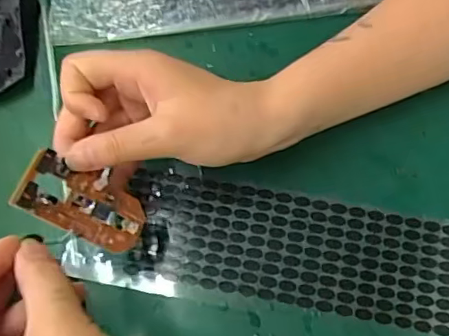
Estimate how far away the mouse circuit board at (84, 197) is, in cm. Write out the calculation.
Edges: (25, 171), (144, 229)
Physical size ≈ 7.3 cm
Size in pixels = √((144 - 25)² + (229 - 171)²) = 132 px
Focal length ≈ 540 px
Distance = focal length · physical size / size in pixels = 540 · 7.3 / 132 = 29.9 cm
